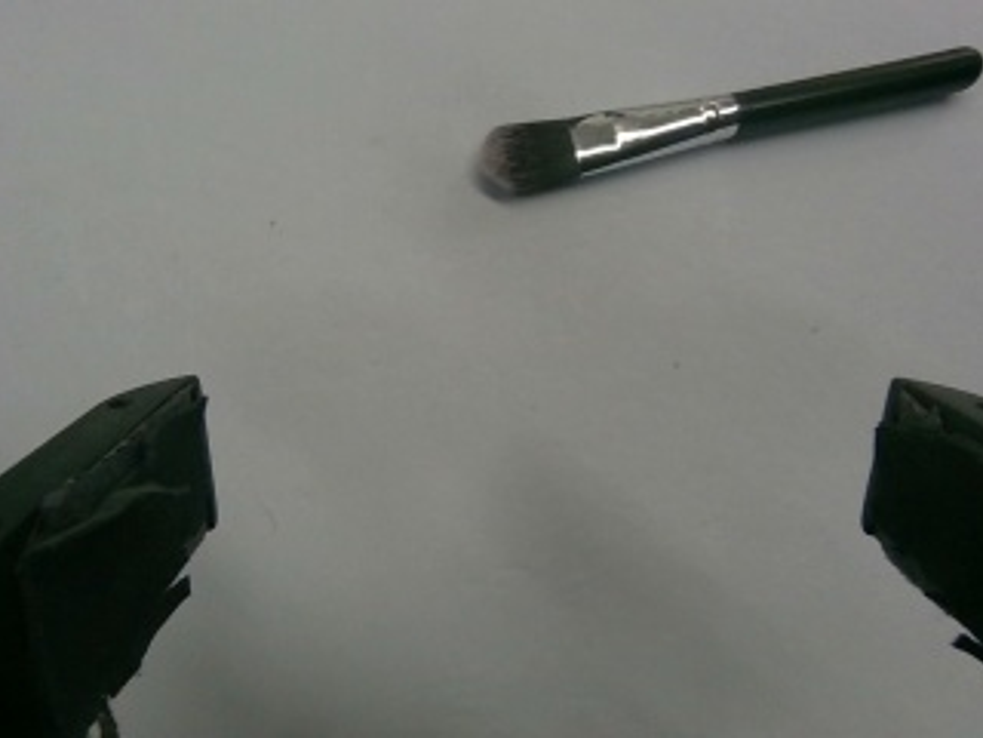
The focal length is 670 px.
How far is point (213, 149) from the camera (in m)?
0.189
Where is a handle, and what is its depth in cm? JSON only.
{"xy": [800, 103], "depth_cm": 18.1}
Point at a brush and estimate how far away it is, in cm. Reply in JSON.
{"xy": [542, 152], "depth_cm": 17.6}
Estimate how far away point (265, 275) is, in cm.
17.4
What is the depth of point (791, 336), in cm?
16.6
